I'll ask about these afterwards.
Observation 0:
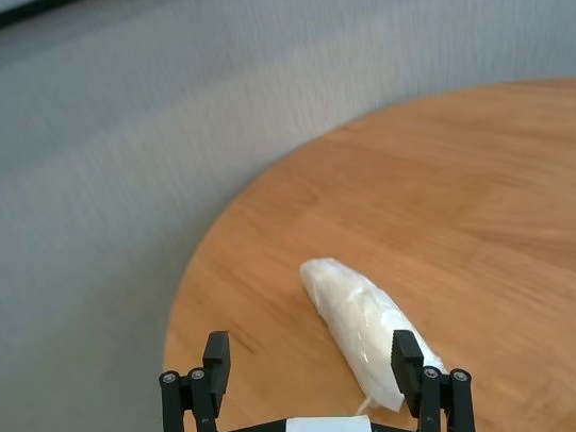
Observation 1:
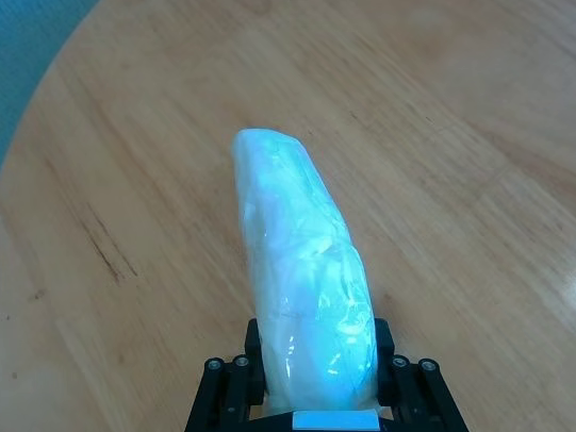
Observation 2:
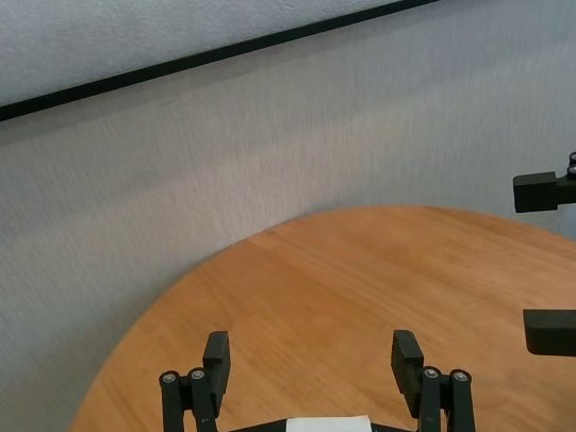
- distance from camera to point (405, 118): 61.0 cm
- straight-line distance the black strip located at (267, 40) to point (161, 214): 22.5 cm
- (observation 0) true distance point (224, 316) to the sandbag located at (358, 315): 13.8 cm
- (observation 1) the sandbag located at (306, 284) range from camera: 15.1 cm
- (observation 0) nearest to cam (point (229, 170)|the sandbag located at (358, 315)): The sandbag located at (358, 315)
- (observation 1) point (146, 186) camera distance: 22.2 cm
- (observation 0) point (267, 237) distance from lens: 42.4 cm
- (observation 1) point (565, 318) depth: 18.2 cm
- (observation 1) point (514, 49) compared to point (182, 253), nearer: Point (182, 253)
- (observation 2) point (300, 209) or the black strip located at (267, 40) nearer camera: The black strip located at (267, 40)
